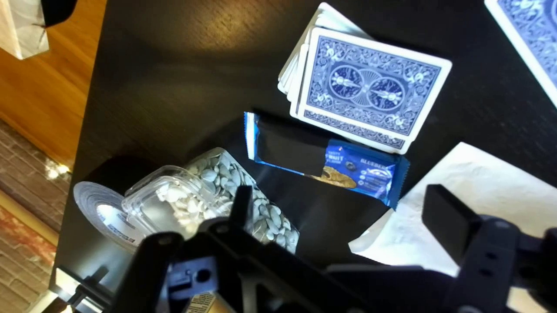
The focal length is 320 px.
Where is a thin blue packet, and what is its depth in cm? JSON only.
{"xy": [294, 148], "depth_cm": 27.3}
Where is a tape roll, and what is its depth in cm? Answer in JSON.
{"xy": [97, 199], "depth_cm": 41.7}
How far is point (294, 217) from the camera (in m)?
0.354
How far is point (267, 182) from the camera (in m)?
0.336
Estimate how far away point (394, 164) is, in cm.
24.8
